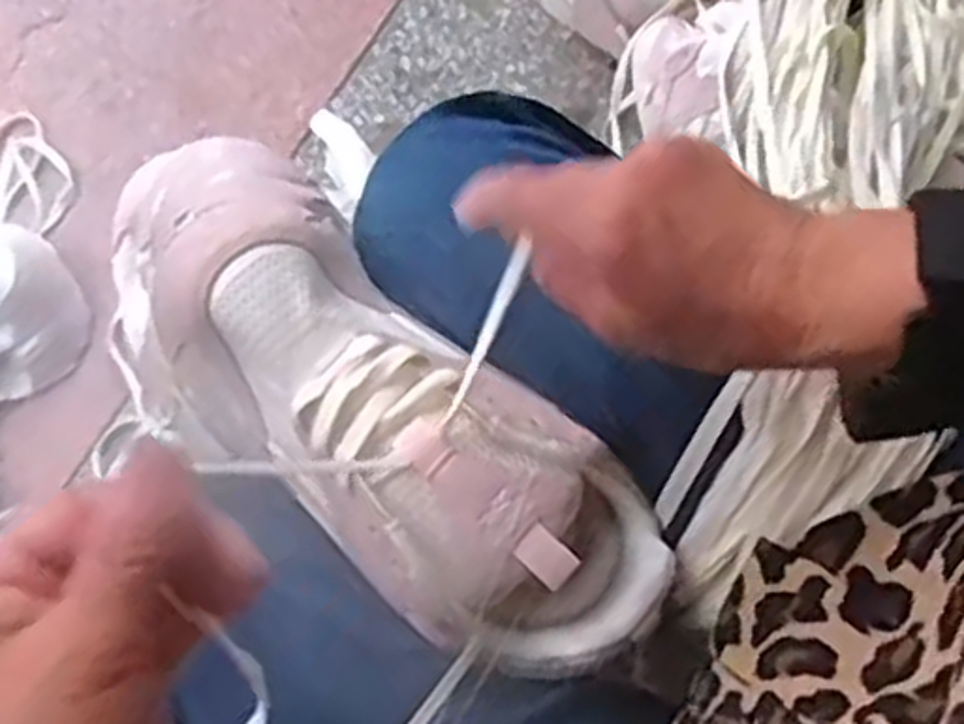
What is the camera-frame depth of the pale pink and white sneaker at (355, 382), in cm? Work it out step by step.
Opposite edges: (123, 188), (630, 646)
True size across the line of sight ≈ 29.1 cm
Apparent size = √((630 - 123)² + (646 - 188)²) = 683 px
Focal length ≈ 1180 px
Depth = focal length × true size / apparent size = 1180 × 29.1 / 683 = 50.3 cm
